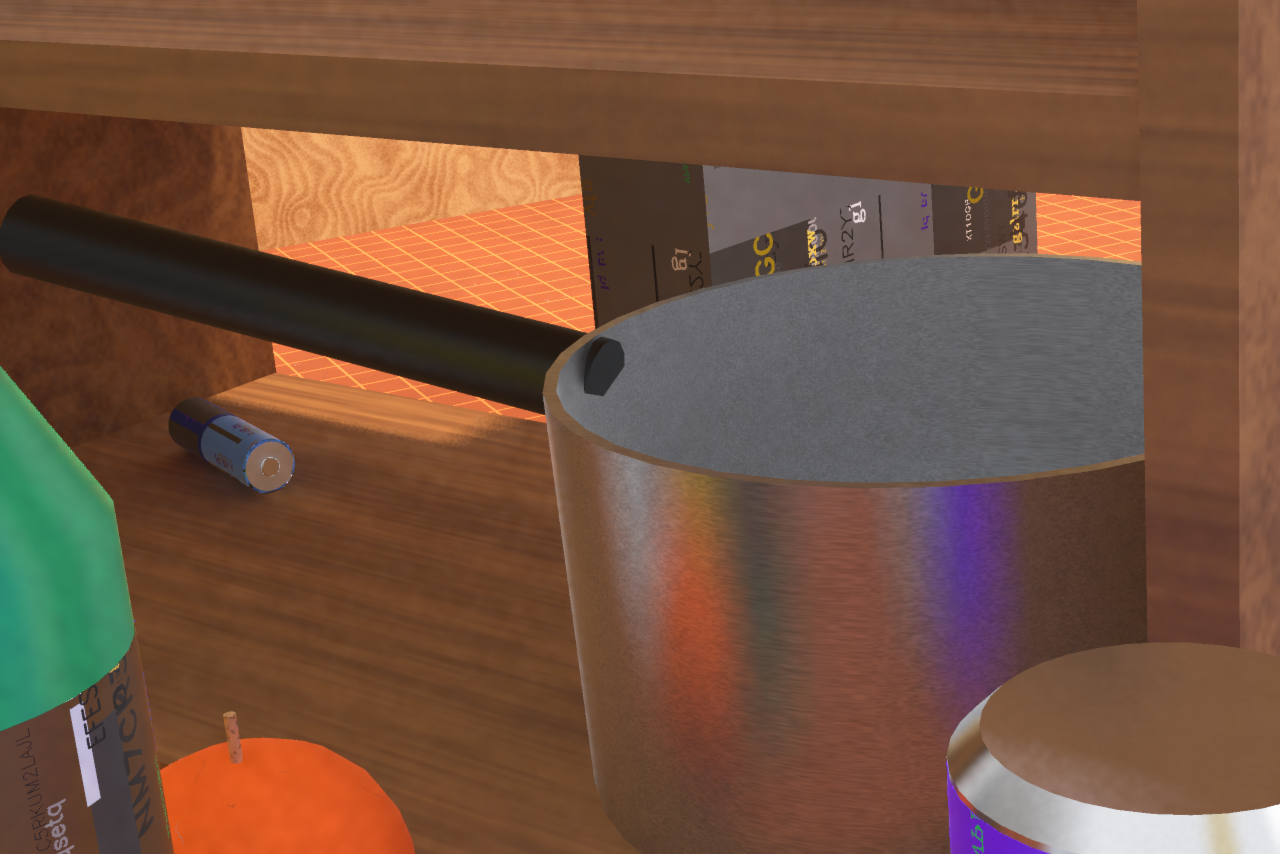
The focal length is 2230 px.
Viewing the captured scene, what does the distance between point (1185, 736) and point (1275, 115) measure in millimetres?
107

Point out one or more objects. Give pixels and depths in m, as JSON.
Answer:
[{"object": "pot", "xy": [751, 588], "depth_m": 0.429}]

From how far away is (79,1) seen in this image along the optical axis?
21.94 inches

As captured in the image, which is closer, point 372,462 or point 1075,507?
point 1075,507

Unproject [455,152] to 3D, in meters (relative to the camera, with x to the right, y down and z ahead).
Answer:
(-0.096, -0.142, 1.158)

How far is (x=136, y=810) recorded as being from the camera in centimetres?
34.4

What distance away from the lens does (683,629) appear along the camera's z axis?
0.444 m

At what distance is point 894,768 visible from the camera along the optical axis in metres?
0.431

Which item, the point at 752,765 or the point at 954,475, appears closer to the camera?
the point at 752,765

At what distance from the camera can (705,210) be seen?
71.9 cm

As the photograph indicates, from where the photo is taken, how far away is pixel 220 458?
736 mm

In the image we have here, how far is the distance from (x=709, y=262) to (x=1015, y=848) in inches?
19.15

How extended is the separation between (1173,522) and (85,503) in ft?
0.540

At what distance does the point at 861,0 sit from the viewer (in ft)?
1.443

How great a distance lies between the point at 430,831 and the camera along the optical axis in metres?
0.500

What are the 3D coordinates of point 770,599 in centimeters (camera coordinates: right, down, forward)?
(2.5, 3.3, 42.8)

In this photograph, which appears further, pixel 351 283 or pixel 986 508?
pixel 351 283

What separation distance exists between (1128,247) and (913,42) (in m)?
0.626
